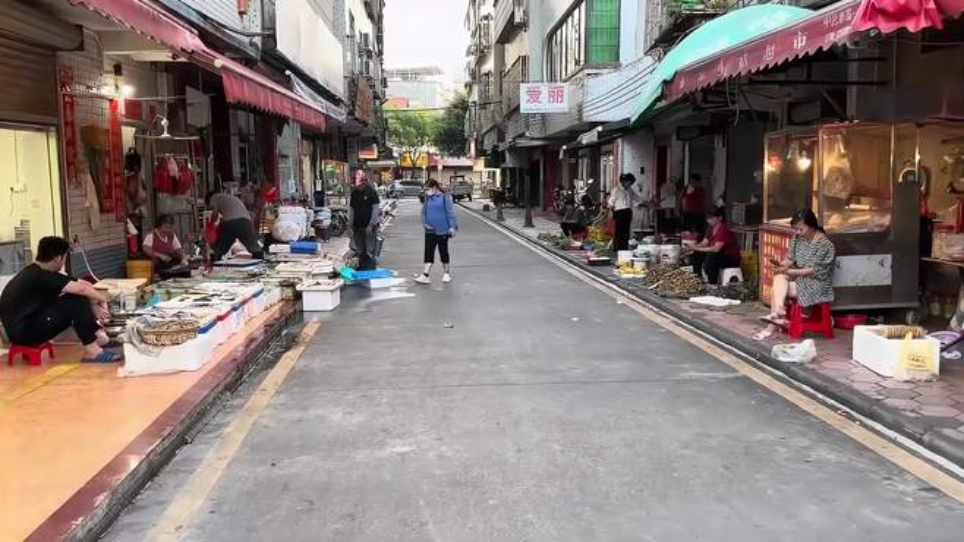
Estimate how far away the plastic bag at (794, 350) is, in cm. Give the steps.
Opposite edges: (772, 356), (816, 348)
True span ≈ 39.3 cm
Span in pixels = √((816 - 772)² + (356 - 348)²) = 45 px
Focal length ≈ 850 px
Distance = focal length · true span / span in pixels = 850 · 39.3 / 45 = 742.3 cm
